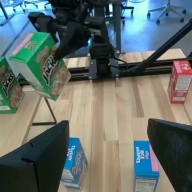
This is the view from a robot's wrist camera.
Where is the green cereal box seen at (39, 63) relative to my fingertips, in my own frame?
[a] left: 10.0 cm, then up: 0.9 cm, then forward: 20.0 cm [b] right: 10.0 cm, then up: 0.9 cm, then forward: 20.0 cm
[a]
